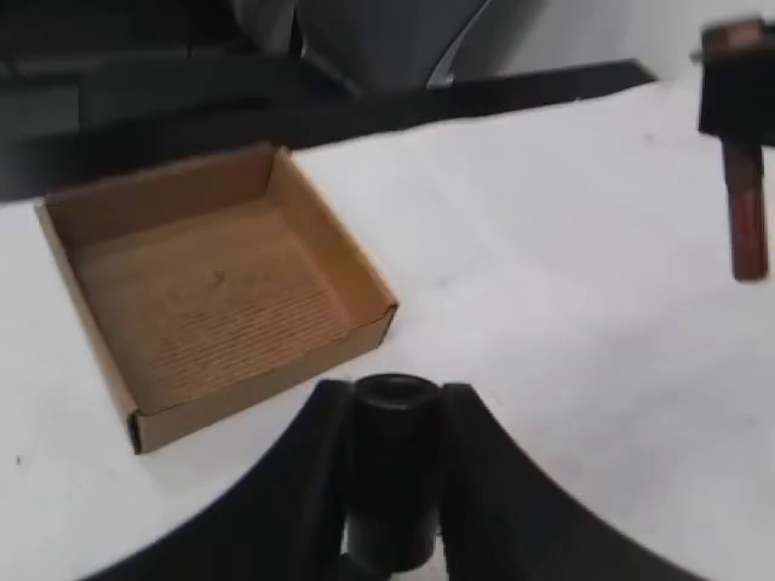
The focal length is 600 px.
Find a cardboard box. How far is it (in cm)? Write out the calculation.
Pixel: (260, 387)
Edges: (86, 330), (341, 223)
Span in pixels = √((341 - 86)² + (330 - 223)²) = 277 px
True span ≈ 16.2 cm
Distance = focal length × true span / span in pixels = 600 × 16.2 / 277 = 35.1 cm
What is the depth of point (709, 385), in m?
0.414
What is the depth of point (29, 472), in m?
0.289
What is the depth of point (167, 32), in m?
1.942
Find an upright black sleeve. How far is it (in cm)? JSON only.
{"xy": [390, 478], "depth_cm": 10.7}
